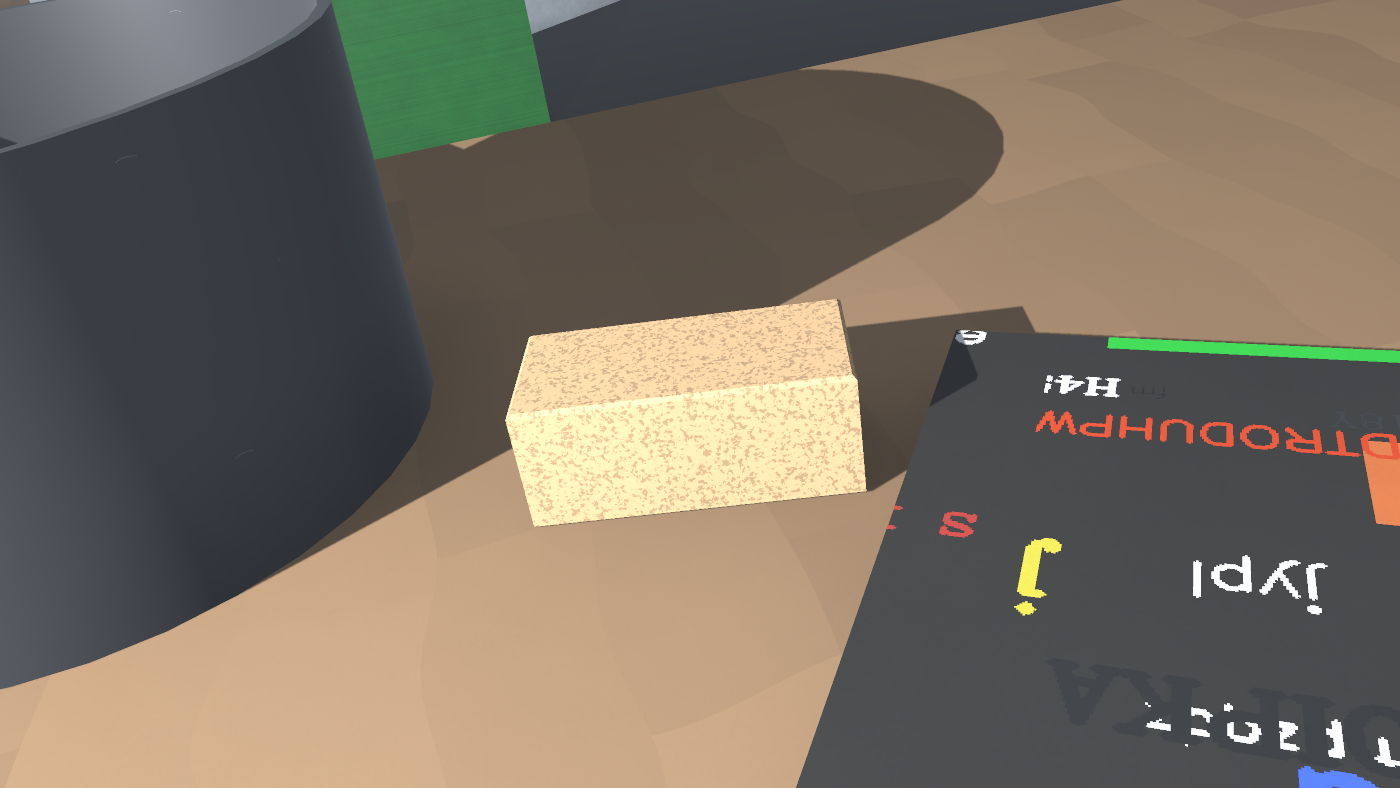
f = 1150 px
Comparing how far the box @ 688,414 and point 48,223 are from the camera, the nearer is point 48,223.
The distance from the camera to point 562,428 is 0.22 m.
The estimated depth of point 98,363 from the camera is 0.20 m.
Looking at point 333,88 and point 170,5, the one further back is point 170,5.
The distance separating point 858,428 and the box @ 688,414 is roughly 0.03 m.
